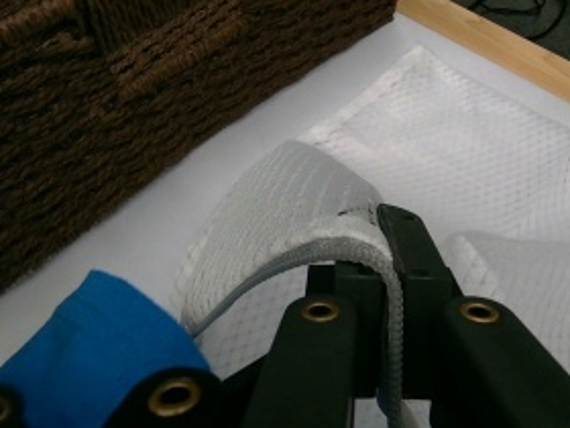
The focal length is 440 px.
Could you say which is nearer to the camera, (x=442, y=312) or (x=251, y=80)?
(x=442, y=312)

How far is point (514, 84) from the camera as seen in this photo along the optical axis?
306 mm

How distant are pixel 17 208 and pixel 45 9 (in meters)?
0.095

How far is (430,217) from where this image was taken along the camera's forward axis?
0.825ft

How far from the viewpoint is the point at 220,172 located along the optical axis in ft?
0.937

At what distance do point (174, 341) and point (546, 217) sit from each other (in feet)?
0.736

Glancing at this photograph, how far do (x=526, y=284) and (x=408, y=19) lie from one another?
23.6 centimetres

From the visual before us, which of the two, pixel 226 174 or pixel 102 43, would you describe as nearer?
pixel 102 43

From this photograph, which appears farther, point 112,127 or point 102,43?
point 112,127

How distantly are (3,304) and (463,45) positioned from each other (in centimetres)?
36.9

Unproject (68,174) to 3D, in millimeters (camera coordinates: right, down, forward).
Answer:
(-107, -20, 234)

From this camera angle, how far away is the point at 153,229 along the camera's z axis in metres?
0.268

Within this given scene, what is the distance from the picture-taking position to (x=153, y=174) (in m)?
0.278

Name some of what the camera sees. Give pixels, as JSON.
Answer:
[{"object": "blue cloth", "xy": [98, 349]}, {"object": "mesh bag", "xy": [536, 206]}]

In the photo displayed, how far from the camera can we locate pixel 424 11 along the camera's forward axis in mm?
382

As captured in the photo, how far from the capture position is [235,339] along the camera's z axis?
21.2cm

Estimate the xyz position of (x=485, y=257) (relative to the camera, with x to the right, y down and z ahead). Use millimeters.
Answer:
(109, 24, 230)

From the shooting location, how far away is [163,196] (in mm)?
280
